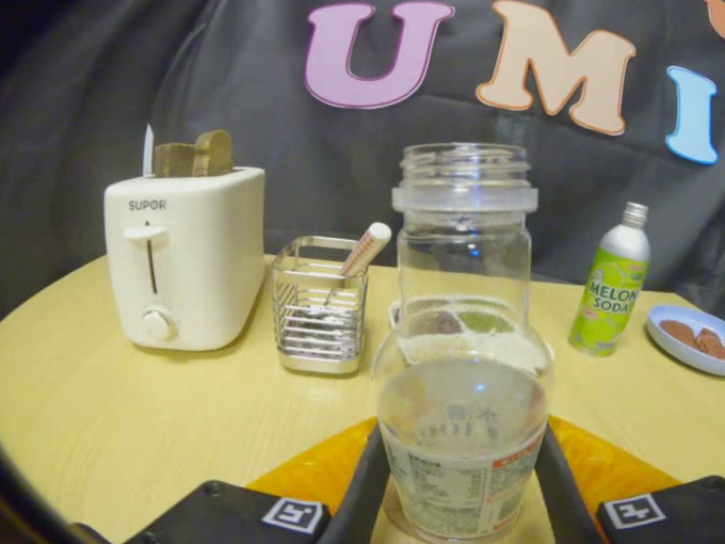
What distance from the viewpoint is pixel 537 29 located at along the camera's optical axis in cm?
49.3

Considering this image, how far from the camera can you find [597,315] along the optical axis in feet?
1.007

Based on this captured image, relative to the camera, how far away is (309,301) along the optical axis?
0.304 m

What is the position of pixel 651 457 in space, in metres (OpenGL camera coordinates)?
(0.206, -0.168, -0.161)

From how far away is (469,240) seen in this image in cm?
8.8

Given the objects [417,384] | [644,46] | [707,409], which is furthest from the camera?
[644,46]

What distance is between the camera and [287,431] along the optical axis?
22.8 centimetres

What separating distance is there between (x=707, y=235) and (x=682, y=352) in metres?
0.587

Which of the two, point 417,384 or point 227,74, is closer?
point 417,384

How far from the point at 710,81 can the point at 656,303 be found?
2.424ft

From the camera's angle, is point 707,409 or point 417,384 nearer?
point 417,384

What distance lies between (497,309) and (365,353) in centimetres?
25.8

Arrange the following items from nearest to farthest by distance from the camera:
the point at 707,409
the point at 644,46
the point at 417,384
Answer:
1. the point at 417,384
2. the point at 707,409
3. the point at 644,46

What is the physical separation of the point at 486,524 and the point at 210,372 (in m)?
0.264

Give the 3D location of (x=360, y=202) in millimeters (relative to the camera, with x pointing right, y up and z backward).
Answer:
(-8, 155, -674)

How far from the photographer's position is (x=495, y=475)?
89 millimetres

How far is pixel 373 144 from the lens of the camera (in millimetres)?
630

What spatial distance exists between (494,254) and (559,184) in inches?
25.85

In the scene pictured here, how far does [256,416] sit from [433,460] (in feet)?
0.633

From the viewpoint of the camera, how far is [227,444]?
0.686 ft

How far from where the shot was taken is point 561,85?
531mm

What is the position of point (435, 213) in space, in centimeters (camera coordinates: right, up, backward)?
(1.9, 1.8, -9.0)
